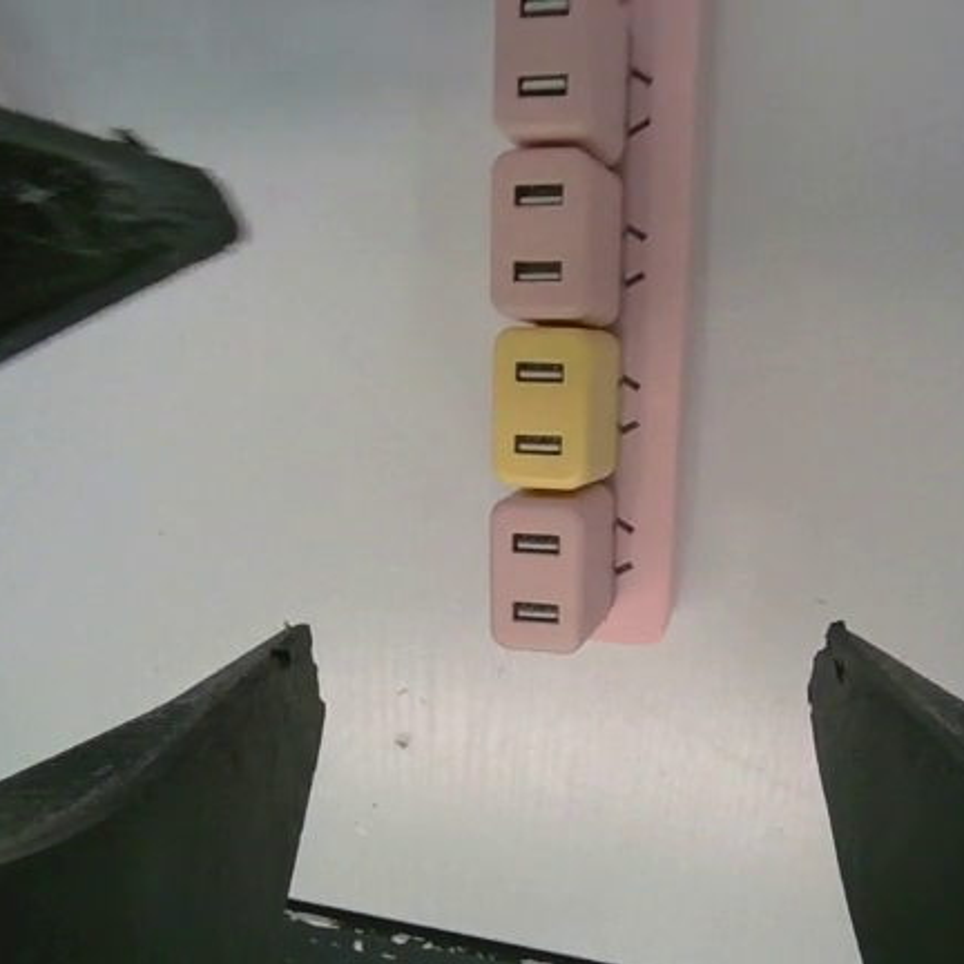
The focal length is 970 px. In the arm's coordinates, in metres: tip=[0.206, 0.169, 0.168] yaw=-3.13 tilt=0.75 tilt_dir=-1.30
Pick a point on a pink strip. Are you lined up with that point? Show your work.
Pink strip: at (650, 579)
Going straight down, the gripper lands at: (683, 507)
Gap right in the picture ≈ -0.007 m
Gap up in the picture ≈ -0.019 m
Picture right, in the arm's axes = (cos(yaw), sin(yaw)) = (cos(-3.13), sin(-3.13)) = (-1.000, -0.012)
Picture up, in the arm's axes = (-sin(yaw), cos(yaw)) = (0.012, -1.000)
Move = gap right × picture right + gap up × picture up = -0.007 × (-1.000, -0.012) + (-0.019) × (0.012, -1.000) = (0.007, 0.019) m
Target = tip + move = (0.206, 0.169) + (0.007, 0.019) = (0.213, 0.188) m
Length of the move = √(0.007² + 0.019²) = 0.02025 m
Lined up (within 0.02 m)? 0.02025 ≥ 0.02, so no
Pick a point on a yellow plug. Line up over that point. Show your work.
Yellow plug: at (558, 362)
Going straight down, the gripper lands at: (683, 507)
Gap right in the picture ≈ -0.024 m
Gap up in the picture ≈ 0.043 m
Picture right, in the arm's axes = (cos(yaw), sin(yaw)) = (cos(-3.13), sin(-3.13)) = (-1.000, -0.012)
Picture up, in the arm's axes = (-sin(yaw), cos(yaw)) = (0.012, -1.000)
Move = gap right × picture right + gap up × picture up = -0.024 × (-1.000, -0.012) + 0.043 × (0.012, -1.000) = (0.025, -0.043) m
Target = tip + move = (0.206, 0.169) + (0.025, -0.043) = (0.231, 0.126) m
Length of the move = √(0.025² + (-0.043)²) = 0.050 m
Lined up before moving (within 0.02 m)? 0.050 ≥ 0.02, so no
